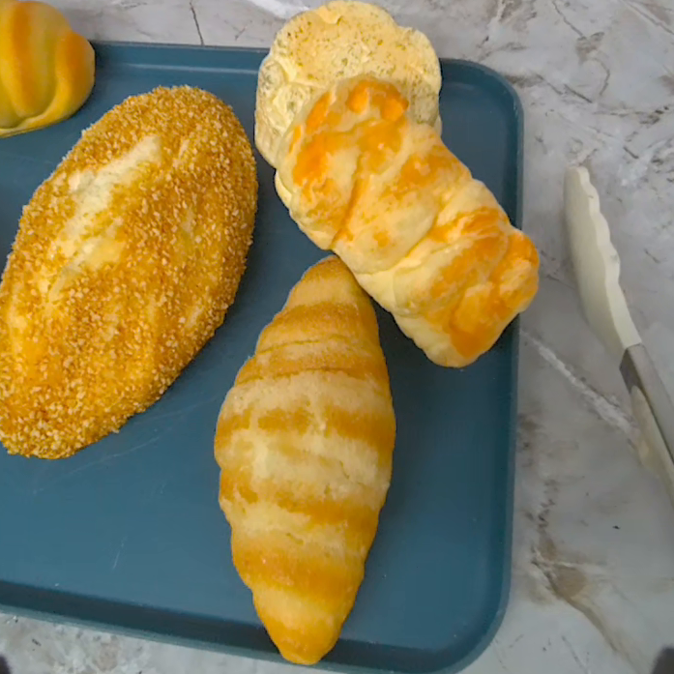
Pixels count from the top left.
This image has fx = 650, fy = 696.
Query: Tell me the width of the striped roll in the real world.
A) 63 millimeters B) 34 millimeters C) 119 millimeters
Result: A
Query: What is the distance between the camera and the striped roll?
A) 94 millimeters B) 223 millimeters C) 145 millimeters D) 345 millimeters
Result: B
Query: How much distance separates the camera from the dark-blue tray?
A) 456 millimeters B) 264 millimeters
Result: B
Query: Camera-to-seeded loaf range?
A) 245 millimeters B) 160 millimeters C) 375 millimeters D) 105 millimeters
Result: A
